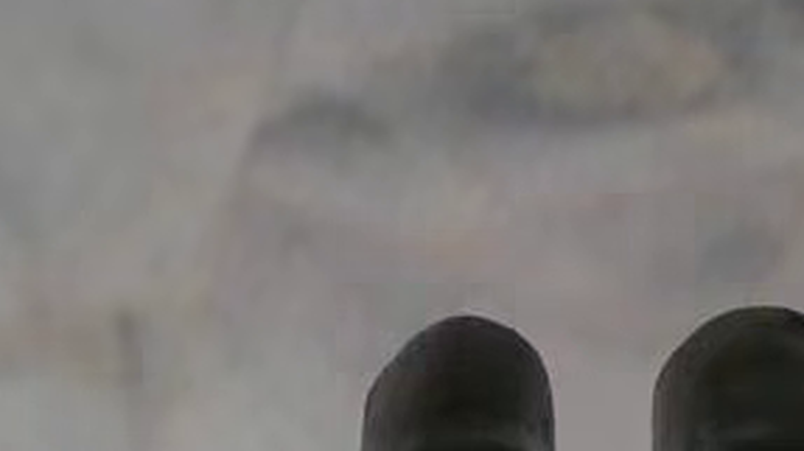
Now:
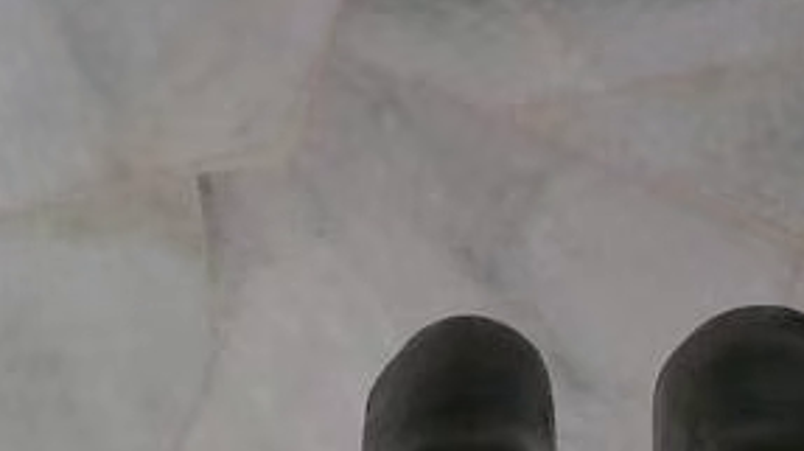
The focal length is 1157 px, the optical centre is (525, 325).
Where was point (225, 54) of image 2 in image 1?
[138, 193]
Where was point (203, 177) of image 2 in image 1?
[121, 314]
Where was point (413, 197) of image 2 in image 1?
[326, 331]
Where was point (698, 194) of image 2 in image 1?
[603, 324]
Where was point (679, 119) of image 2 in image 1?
[581, 251]
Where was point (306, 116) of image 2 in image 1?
[219, 253]
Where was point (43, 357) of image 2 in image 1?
out of view
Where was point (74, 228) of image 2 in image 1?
out of view
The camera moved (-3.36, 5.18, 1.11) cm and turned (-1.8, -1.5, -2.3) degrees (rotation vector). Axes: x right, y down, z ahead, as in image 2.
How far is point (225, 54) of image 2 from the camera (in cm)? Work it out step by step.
Same point in image 1: (138, 193)
Lens distortion: small
With the camera's turn undone = (138, 193) rotated by (1.8, 1.5, 2.3) degrees = (176, 143)
Shift in y = 143 - 54 = 89 px
Pixels from centre = 143 - 325 = -182 px
Depth = (focal length * move down - pixels from centre * move ahead) / shift = (1157 * 5.18 - (-182) * 1.11) / 89 = (5993.26 - (-202.02)) / 89 = 6195.28 / 89 = 69.6 cm
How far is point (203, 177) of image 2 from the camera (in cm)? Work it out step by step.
Same point in image 1: (121, 314)
Lens distortion: small
With the camera's turn undone = (121, 314) rotated by (1.8, 1.5, 2.3) degrees = (156, 262)
Shift in y = 262 - 177 = 85 px
Pixels from centre = 262 - 325 = -63 px
Depth = (focal length * move down - pixels from centre * move ahead) / shift = (1157 * 5.18 - (-63) * 1.11) / 85 = (5993.26 - (-69.93)) / 85 = 6063.19 / 85 = 71.3 cm
